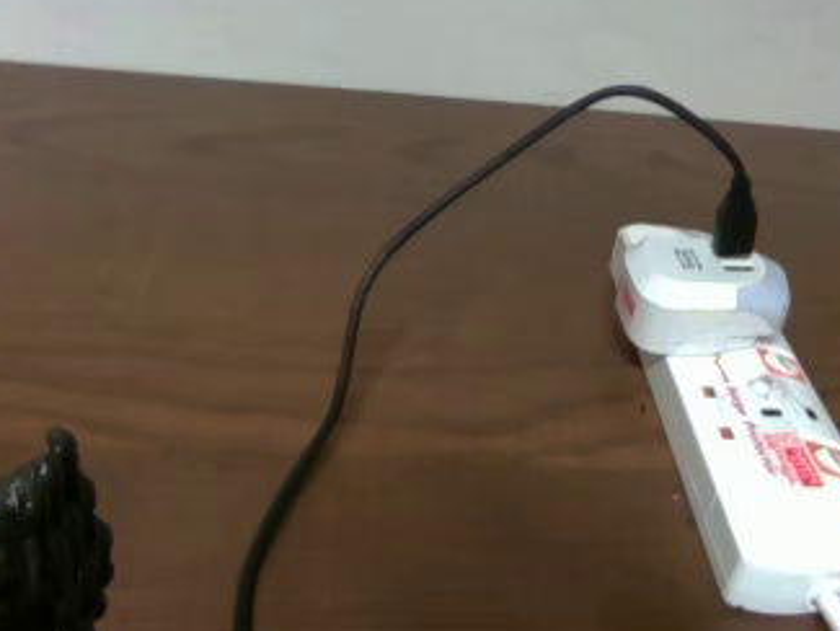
the white adapter at x=802, y=541 horizontal side vs hand: right
forward gap from the fingertips along the gripper's pointing direction to the white adapter at x=802, y=541: 13.5 centimeters
